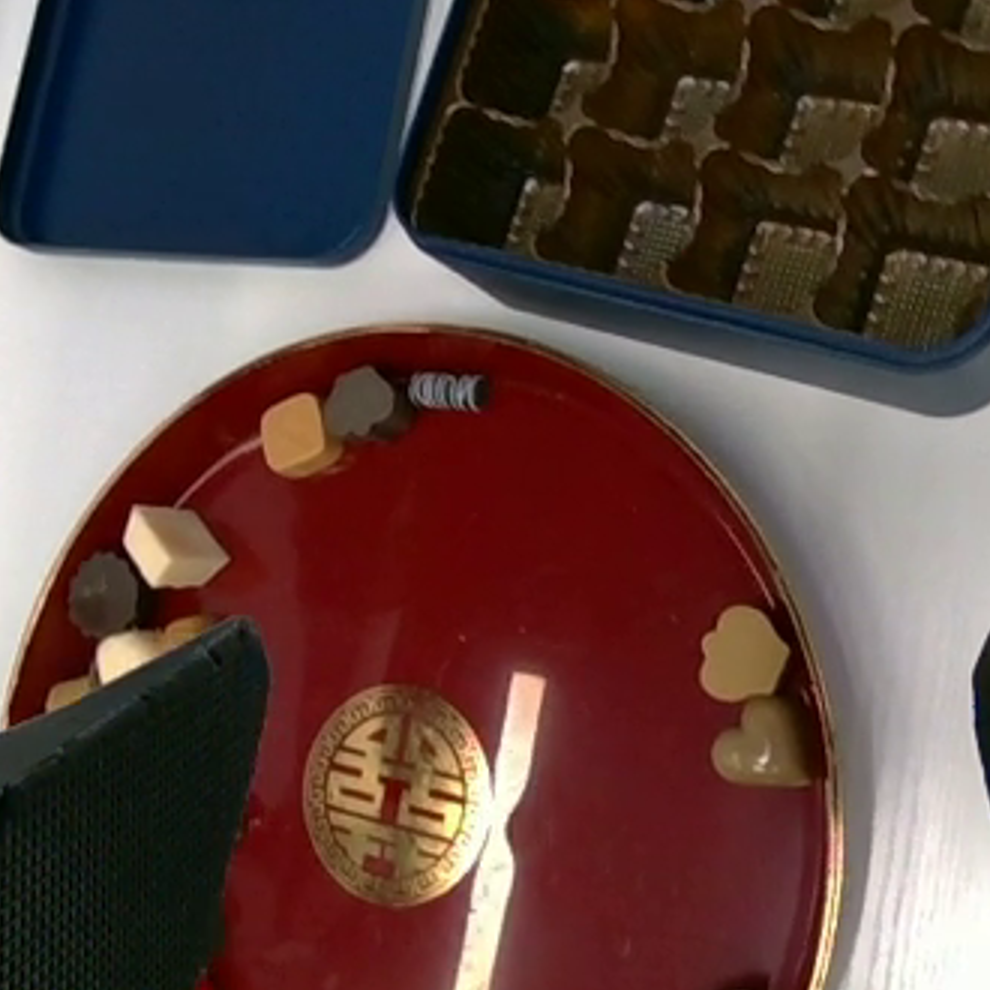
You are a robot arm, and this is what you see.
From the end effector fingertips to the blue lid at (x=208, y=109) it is 394 mm.
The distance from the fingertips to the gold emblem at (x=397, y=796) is 256 mm.
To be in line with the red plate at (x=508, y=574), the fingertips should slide 39 mm to the left.
